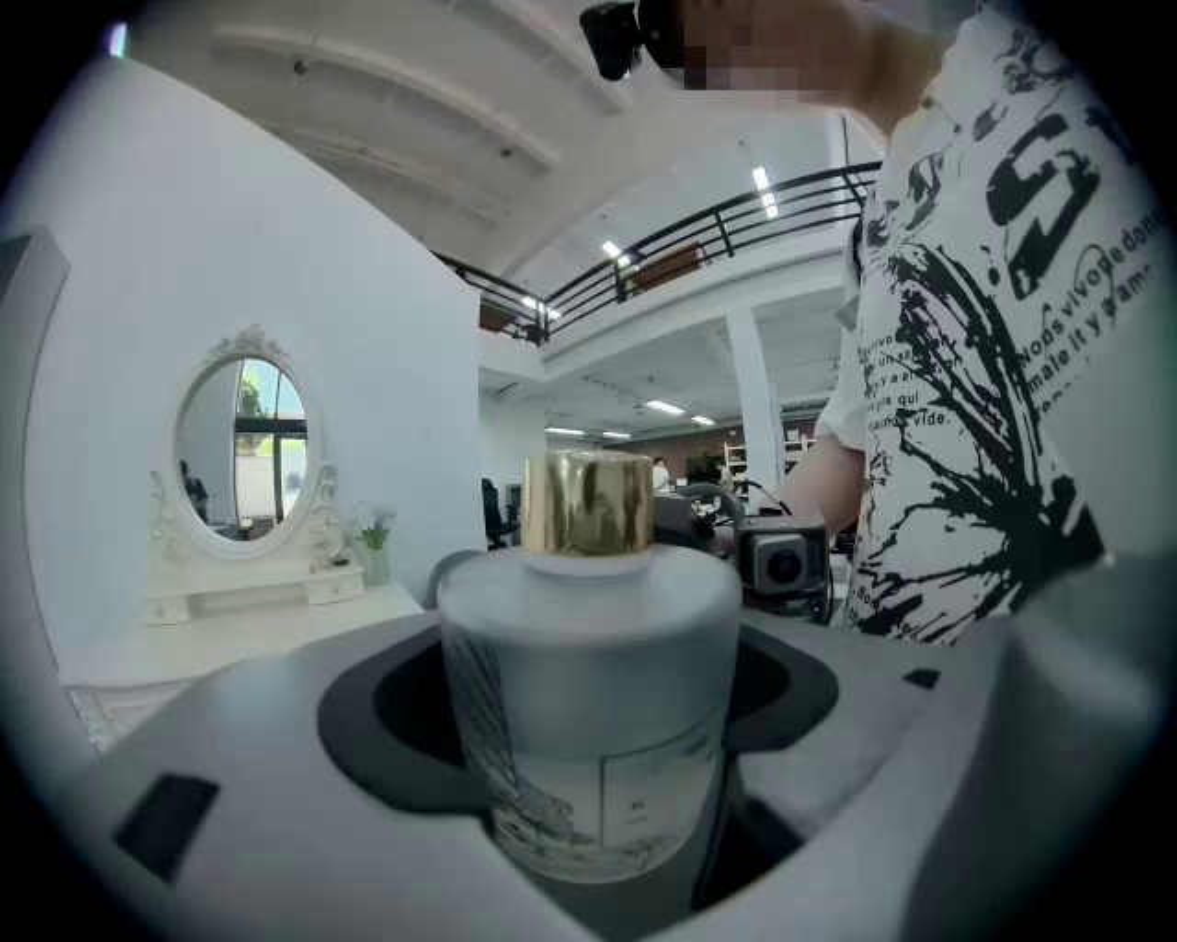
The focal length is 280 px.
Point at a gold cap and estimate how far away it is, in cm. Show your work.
Location: (585, 501)
Edge pixels: (587, 451), (587, 556)
Apparent size = 556 - 451 = 105 px
Real size: about 2.6 cm
Distance = focal length * real size / apparent size = 280 * 2.6 / 105 = 6.9 cm
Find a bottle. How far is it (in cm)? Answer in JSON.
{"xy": [591, 643], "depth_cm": 5.0}
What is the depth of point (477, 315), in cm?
119.7
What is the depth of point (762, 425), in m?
1.858
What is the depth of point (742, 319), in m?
1.867
